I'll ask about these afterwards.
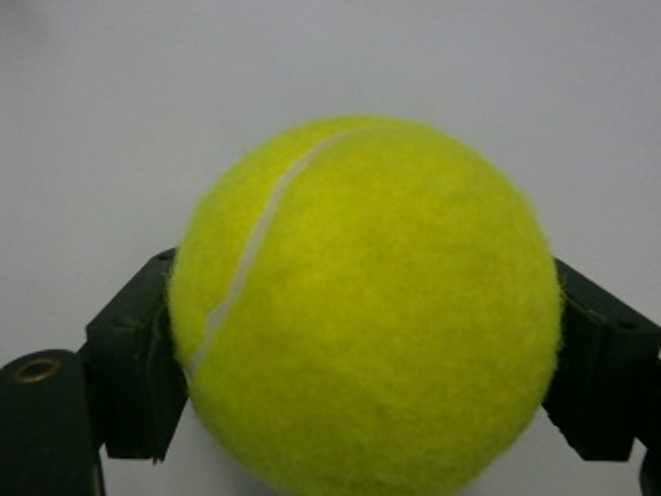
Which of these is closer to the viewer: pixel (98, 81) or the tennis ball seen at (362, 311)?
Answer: the tennis ball seen at (362, 311)
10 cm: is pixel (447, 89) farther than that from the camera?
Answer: yes
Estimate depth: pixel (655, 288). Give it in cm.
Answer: 14.6 cm
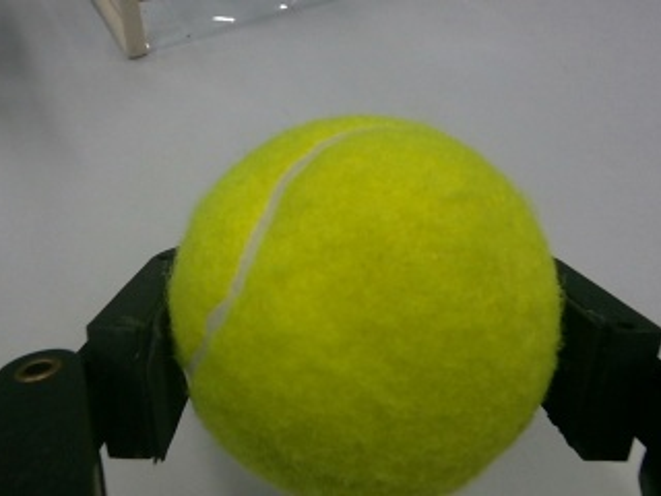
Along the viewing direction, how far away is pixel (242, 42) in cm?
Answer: 24.4 cm
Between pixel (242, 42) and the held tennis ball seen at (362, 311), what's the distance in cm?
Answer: 22.8 cm
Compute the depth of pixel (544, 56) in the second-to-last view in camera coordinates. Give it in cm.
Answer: 18.2 cm
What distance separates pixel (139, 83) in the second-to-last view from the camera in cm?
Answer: 16.6 cm
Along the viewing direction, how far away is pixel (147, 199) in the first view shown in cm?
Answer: 14.8 cm
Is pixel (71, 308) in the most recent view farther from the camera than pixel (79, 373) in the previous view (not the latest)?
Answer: yes
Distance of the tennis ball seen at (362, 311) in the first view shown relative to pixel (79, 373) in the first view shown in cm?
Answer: 3.9 cm
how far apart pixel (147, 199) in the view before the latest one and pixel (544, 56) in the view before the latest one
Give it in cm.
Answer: 16.2 cm
